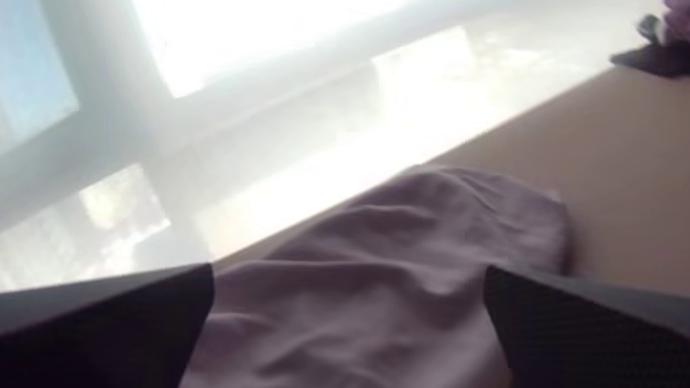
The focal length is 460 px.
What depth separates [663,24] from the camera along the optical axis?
0.565m

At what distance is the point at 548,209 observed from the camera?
373mm

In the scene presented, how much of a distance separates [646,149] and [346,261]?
343 millimetres

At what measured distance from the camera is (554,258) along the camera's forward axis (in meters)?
0.323

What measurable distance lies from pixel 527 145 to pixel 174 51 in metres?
0.495

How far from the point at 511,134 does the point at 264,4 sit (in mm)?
393

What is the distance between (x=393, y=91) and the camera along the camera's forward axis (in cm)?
70.7

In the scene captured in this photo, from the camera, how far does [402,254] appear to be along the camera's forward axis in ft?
1.140

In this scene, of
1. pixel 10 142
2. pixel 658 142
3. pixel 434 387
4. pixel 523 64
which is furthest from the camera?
pixel 523 64

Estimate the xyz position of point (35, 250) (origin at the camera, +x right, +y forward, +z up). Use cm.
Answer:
(-50.0, 62.5, -10.2)

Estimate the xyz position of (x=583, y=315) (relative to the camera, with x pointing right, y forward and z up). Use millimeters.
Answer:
(39, 67, -21)

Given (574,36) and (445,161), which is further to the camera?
(574,36)

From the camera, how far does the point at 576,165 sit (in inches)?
17.75

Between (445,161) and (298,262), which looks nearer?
(298,262)

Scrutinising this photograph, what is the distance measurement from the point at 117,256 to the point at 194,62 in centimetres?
32.6

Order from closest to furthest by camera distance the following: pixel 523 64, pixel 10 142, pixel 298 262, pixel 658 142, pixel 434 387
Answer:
pixel 434 387 → pixel 298 262 → pixel 658 142 → pixel 10 142 → pixel 523 64

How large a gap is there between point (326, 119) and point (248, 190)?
6.29 inches

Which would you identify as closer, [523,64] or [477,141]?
[477,141]

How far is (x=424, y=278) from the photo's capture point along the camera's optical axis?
12.14 inches

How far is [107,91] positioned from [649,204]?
678mm

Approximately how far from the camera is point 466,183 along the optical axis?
39.8cm

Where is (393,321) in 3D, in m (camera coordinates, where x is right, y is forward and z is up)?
(0.031, 0.289, -0.083)

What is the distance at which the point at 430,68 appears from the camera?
71.3 centimetres
